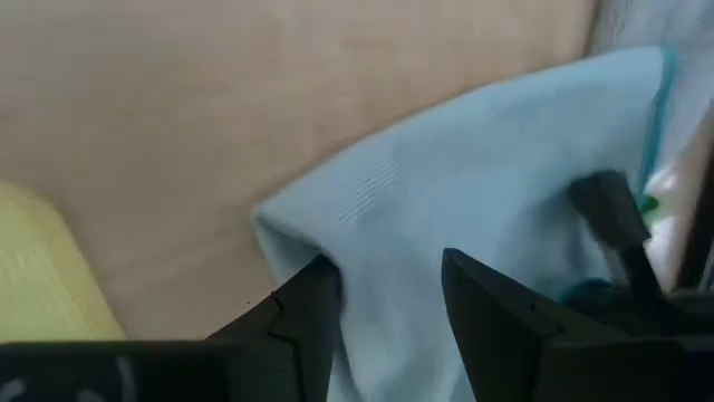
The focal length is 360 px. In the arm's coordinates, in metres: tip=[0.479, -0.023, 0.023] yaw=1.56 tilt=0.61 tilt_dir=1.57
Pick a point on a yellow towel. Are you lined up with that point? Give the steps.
Yellow towel: pixel (52, 303)
Spot straight below the gripper: (364, 249)
Gap right in the image ≈ -0.081 m
Gap up in the image ≈ 0.009 m (measured in the arm's xy plane; from this camera angle, the point appears below the landing spot)
Image right, in the arm's axes = (cos(yaw), sin(yaw)) = (cos(1.56), sin(1.56)) = (0.011, 1.000)
Image up, in the arm's axes = (-sin(yaw), cos(yaw)) = (-1.000, 0.011)
Move = gap right · image right + gap up · image up = -0.081 · (0.011, 1.000) + 0.009 · (-1.000, 0.011) = (-0.010, -0.081) m
Target = tip + move = (0.479, -0.023) + (-0.010, -0.081) = (0.469, -0.104) m
Length of the move = √((-0.010)² + (-0.081)²) = 0.082 m
Lined up (within 0.02 m)? 0.082 ≥ 0.02, so no
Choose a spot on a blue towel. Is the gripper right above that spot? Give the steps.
Blue towel: pixel (452, 182)
Spot straight below the gripper: (364, 249)
Gap right in the image ≈ 0.044 m
Gap up in the image ≈ 0.015 m
Image right, in the arm's axes = (cos(yaw), sin(yaw)) = (cos(1.56), sin(1.56)) = (0.011, 1.000)
Image up, in the arm's axes = (-sin(yaw), cos(yaw)) = (-1.000, 0.011)
Move = gap right · image right + gap up · image up = 0.044 · (0.011, 1.000) + 0.015 · (-1.000, 0.011) = (-0.015, 0.044) m
Target = tip + move = (0.479, -0.023) + (-0.015, 0.044) = (0.464, 0.021) m
Length of the move = √((-0.015)² + 0.044²) = 0.046 m
Lined up (within 0.02 m)? 0.046 ≥ 0.02, so no
